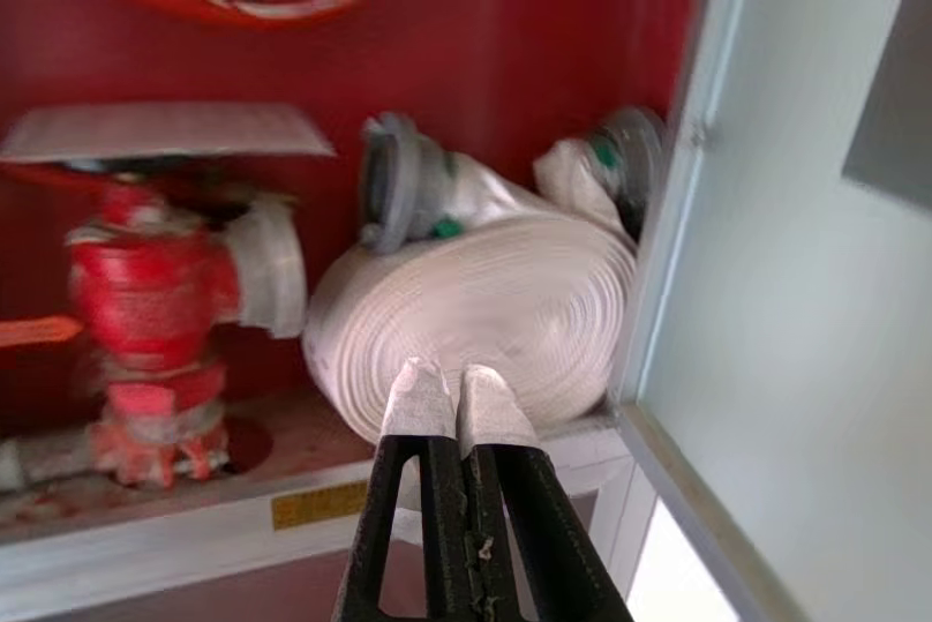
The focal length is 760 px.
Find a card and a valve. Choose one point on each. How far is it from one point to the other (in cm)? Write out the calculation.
Card: pixel (162, 130), depth: about 49.0 cm
Valve: pixel (153, 300), depth: about 52.9 cm
Gap in the image plane: about 10.6 cm
Depth gap = 52.9 - 49.0 = 3.9 cm
Total distance = sqrt(gap in the image plane^2 + depth gap^2) = sqrt(10.6^2 + 3.9^2) = 11.3 cm
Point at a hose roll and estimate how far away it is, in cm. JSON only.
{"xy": [478, 312], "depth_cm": 63.7}
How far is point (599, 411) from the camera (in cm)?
72.1
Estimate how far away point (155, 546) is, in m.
0.590
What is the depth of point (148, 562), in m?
0.596
